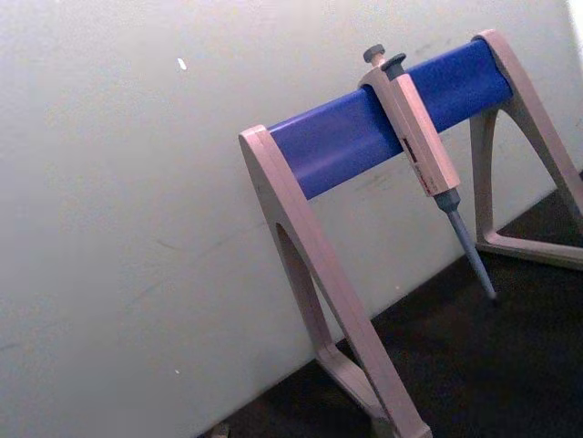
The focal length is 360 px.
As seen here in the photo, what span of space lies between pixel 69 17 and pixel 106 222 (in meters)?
0.179

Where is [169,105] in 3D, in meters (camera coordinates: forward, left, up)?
(0.341, 0.117, 0.103)

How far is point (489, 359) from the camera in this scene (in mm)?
258

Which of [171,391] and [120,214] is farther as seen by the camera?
[171,391]

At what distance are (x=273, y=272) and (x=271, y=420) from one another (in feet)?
0.498

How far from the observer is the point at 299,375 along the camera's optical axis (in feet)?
1.188

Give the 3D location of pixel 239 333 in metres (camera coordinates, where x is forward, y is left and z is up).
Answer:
(0.412, 0.062, -0.138)

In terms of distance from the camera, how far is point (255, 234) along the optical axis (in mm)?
397

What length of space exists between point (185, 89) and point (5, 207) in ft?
0.628

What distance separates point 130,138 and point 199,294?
174 mm

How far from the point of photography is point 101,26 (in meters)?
0.309

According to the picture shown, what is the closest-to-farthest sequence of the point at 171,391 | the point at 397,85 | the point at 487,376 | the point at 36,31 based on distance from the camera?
the point at 397,85 < the point at 487,376 < the point at 36,31 < the point at 171,391

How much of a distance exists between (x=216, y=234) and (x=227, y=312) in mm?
91

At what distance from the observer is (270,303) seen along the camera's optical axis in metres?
0.418

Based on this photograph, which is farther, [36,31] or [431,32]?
[431,32]

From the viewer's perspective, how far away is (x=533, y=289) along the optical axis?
297 mm

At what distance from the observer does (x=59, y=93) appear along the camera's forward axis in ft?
1.016

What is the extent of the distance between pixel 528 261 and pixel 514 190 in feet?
0.637

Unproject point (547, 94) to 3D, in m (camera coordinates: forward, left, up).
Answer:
(0.486, -0.349, 0.163)

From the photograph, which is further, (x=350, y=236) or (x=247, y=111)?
(x=350, y=236)

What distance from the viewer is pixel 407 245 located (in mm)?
457

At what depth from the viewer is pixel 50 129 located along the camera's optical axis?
1.028ft

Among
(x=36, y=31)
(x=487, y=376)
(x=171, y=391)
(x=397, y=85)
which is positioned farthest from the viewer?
(x=171, y=391)
